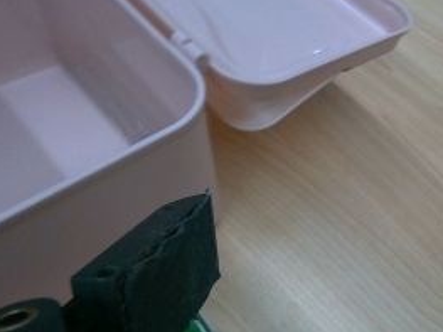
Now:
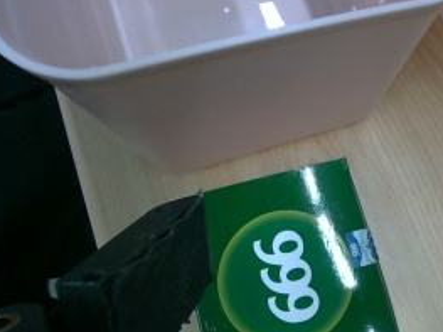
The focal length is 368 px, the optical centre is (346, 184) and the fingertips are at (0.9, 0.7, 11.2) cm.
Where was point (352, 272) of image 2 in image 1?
out of view
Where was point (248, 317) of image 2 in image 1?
out of view
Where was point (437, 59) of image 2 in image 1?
[268, 150]
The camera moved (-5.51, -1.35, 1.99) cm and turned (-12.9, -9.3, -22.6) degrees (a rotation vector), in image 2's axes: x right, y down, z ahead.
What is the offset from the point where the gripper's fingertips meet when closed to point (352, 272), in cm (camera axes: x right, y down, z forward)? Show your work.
Match in image 1: out of view, so can't triangulate
Depth ≈ 15.2 cm
Right of the camera = (x - centre x) * depth / focal length = (352 - 346) * 15.2 / 368 = 0.2 cm
Down from the camera = (y - centre y) * depth / focal length = (272 - 184) * 15.2 / 368 = 3.6 cm
From the fingertips = (right, down, depth) - fingertips = (0.2, 3.6, 15.2) - (0.9, 0.7, 11.2) = (-0.7, 2.9, 4.0) cm
Would closing now pinch that exact spot? no
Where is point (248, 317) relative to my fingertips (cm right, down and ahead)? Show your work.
Match in image 1: out of view, so can't triangulate
Depth ≈ 14.1 cm
Right of the camera = (x - centre x) * depth / focal length = (248 - 346) * 14.1 / 368 = -3.8 cm
Down from the camera = (y - centre y) * depth / focal length = (317 - 184) * 14.1 / 368 = 5.1 cm
From the fingertips = (right, down, depth) - fingertips = (-3.8, 5.1, 14.1) - (0.9, 0.7, 11.2) = (-4.7, 4.4, 2.9) cm
Would closing now pinch that exact spot? no
